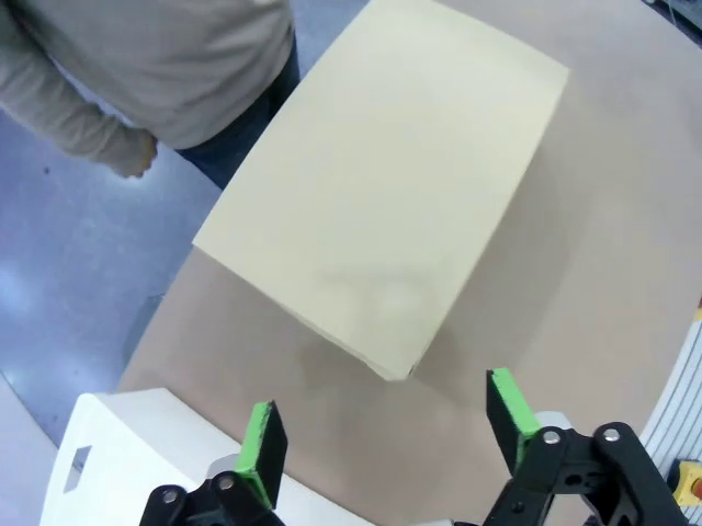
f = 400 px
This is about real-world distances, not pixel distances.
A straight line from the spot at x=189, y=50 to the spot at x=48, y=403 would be 1903 millimeters long.
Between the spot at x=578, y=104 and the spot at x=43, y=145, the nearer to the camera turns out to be the spot at x=578, y=104.
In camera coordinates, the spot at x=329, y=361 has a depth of 428 millimeters.
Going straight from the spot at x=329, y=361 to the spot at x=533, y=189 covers 308 millimeters.
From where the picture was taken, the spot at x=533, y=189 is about 429 millimeters away.
